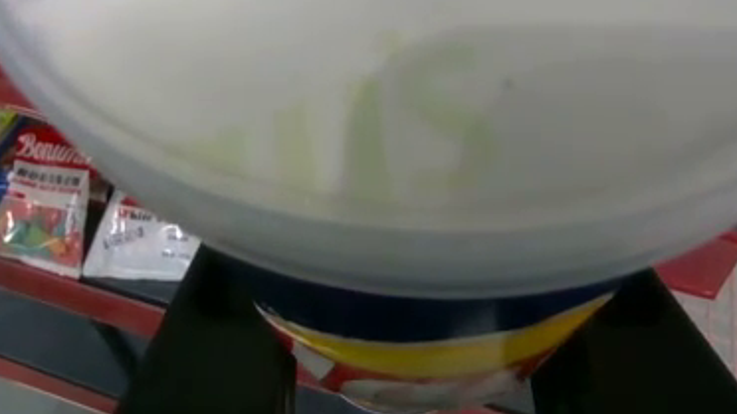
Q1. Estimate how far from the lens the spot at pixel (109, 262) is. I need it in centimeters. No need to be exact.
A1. 71 centimeters.

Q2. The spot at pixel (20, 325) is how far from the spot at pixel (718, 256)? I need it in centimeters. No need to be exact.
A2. 110 centimeters.

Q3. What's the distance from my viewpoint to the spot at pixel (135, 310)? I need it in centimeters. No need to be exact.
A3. 72 centimeters.

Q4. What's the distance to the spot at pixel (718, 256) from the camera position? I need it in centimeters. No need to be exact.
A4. 31 centimeters.

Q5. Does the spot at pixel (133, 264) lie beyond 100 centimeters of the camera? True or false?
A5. False.

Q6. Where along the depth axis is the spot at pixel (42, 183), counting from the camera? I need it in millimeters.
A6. 732 millimeters.

